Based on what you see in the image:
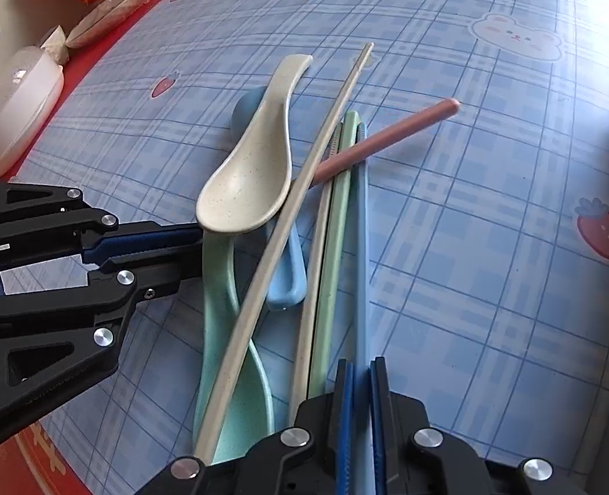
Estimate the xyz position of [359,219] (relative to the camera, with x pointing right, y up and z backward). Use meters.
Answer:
(0.023, 0.012, -0.151)

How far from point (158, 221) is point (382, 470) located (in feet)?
0.588

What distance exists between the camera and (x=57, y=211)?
13.8cm

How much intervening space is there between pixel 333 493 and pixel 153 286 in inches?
4.18

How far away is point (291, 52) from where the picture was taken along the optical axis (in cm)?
23.2

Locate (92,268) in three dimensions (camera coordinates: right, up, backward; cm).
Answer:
(-14.0, -1.0, -20.4)

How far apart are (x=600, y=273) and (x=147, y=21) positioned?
56.7 centimetres

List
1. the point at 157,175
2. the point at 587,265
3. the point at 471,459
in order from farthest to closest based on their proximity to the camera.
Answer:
the point at 157,175, the point at 587,265, the point at 471,459

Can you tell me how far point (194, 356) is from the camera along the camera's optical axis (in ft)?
0.507

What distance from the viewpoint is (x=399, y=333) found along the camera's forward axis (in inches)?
5.10

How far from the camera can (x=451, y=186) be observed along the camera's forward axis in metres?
0.148

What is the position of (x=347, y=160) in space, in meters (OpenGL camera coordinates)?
(0.019, 0.040, -0.161)

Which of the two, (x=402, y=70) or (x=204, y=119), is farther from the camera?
(x=204, y=119)

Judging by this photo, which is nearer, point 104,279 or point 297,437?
point 297,437

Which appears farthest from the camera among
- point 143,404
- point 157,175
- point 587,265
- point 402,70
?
point 157,175

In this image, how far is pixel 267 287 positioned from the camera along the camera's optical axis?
0.135 metres

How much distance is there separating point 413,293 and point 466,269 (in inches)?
0.94

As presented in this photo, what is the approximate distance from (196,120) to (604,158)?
0.249 m

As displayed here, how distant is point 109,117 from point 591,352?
15.36 inches

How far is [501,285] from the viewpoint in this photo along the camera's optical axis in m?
0.123

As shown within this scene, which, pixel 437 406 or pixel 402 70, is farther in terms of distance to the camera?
pixel 402 70

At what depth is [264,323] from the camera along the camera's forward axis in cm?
14.9

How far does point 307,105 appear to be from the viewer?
19.9cm
